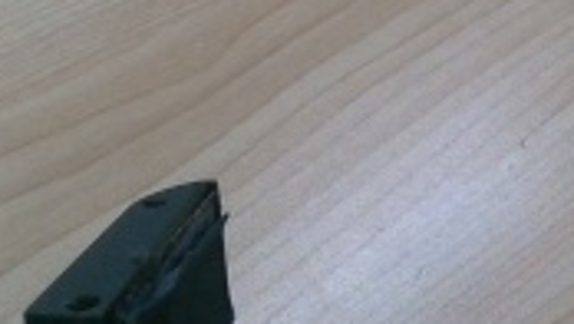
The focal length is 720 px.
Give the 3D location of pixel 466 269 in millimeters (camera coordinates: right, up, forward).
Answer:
(44, -26, 170)

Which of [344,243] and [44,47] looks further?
[44,47]

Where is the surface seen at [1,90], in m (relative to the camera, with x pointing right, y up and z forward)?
(-0.069, 0.017, 0.196)

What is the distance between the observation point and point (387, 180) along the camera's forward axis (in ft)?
0.601

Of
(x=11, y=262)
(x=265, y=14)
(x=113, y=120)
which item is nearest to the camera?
(x=11, y=262)

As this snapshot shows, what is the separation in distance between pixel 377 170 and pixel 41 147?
82 millimetres

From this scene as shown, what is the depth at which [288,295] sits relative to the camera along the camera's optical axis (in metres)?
0.166

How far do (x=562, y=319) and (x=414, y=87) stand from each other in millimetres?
76

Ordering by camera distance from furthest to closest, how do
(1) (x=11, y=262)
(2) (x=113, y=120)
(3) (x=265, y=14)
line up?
(3) (x=265, y=14) → (2) (x=113, y=120) → (1) (x=11, y=262)

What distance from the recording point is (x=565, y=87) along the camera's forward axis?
0.202 m

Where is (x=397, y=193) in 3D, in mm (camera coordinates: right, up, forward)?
(28, -8, 181)

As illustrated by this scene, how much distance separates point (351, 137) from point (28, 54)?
86 mm

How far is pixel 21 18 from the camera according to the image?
20.9 centimetres

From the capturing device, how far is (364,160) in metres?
0.186

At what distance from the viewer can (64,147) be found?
187 millimetres

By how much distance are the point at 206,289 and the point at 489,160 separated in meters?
0.110

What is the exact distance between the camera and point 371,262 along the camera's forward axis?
17.0 cm

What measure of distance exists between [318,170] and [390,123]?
0.025 meters

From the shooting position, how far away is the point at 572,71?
20.5 cm

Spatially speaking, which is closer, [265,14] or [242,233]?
[242,233]

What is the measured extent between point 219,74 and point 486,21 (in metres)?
0.081

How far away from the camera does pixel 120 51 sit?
204 mm
